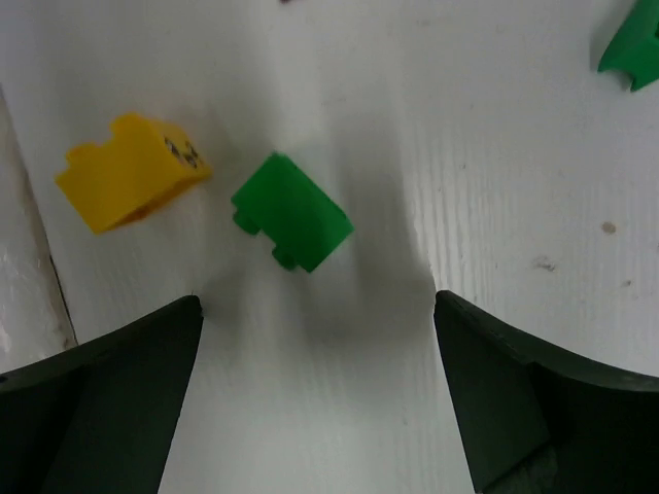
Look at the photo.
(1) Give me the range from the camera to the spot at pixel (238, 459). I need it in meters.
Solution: 0.166
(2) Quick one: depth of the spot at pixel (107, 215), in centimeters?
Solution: 11.4
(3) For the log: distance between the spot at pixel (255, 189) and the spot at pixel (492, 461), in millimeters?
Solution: 92
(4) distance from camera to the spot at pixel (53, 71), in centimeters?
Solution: 13.2
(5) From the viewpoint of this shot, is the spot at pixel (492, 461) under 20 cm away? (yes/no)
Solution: Yes
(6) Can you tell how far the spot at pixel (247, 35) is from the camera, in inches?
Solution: 5.2
